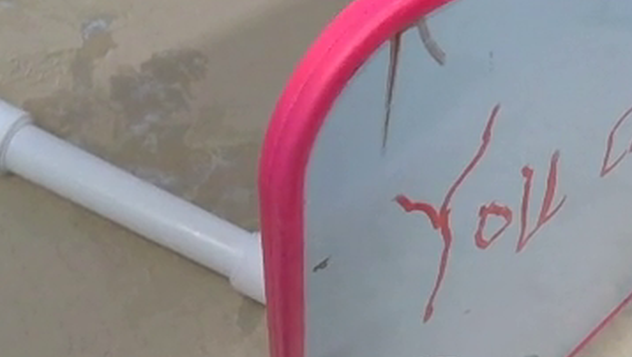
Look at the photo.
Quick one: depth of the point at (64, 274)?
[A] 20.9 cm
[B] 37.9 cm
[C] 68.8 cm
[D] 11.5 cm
[B]
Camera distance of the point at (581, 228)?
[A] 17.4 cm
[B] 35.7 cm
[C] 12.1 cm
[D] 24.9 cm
[D]
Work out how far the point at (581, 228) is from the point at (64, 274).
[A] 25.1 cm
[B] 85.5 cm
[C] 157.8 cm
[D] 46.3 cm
[A]
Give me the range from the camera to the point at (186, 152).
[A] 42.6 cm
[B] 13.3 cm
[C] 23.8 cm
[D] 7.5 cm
[A]
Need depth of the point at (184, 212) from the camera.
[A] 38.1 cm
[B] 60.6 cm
[A]
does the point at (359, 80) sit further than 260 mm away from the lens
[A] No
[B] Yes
[A]
